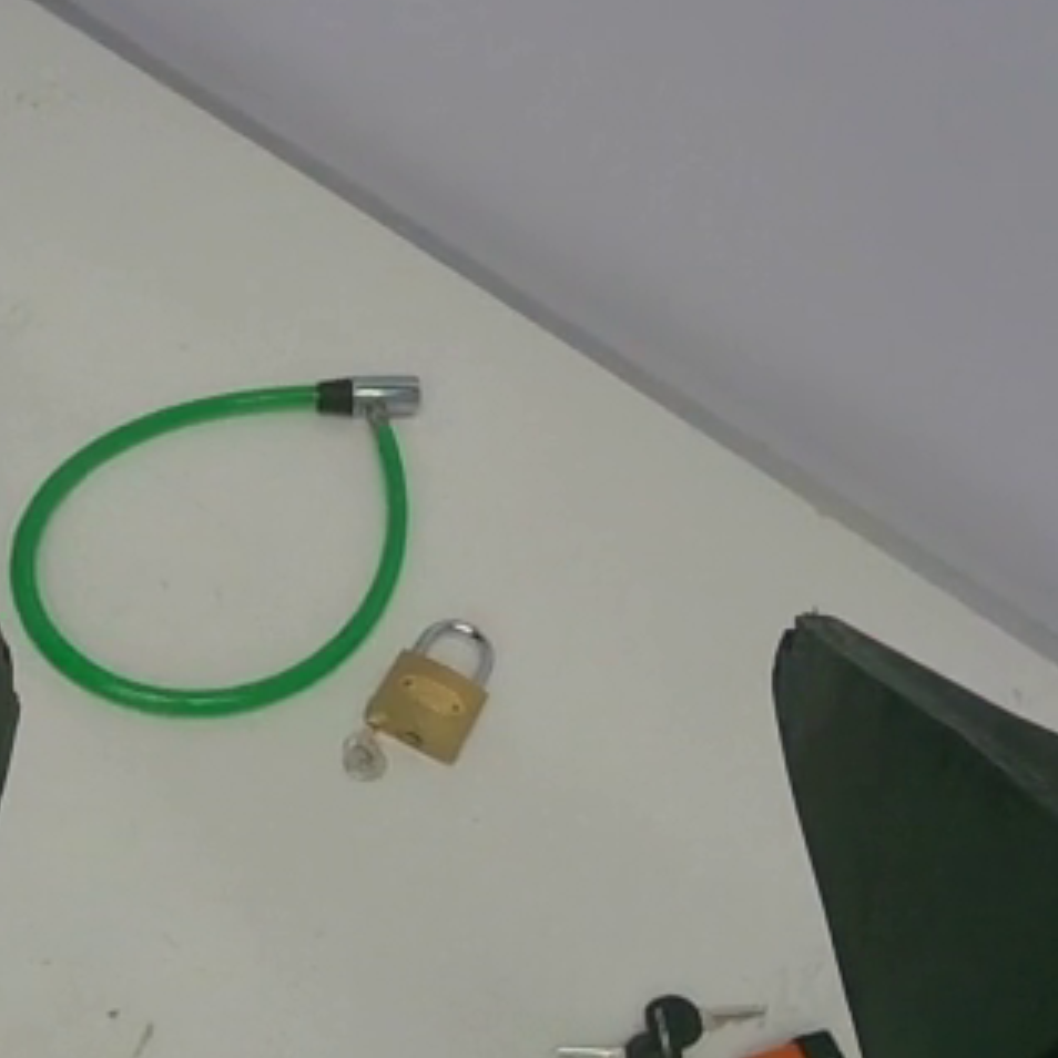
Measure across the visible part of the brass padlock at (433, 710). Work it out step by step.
Physical size ≈ 4.9 cm
Edges: (380, 682), (471, 731)
Apparent size = √((471 - 380)² + (731 - 682)²) = 103 px
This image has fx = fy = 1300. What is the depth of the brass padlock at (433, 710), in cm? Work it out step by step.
Distance from the camera = focal length · physical size / apparent size = 1300 · 4.9 / 103 = 61.8 cm
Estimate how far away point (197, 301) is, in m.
0.78
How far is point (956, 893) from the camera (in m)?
0.10
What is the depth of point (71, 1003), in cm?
51.9
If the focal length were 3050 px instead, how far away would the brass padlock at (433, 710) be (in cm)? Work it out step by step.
Distance from the camera = focal length · physical size / apparent size = 3050 · 4.9 / 103 = 145.1 cm
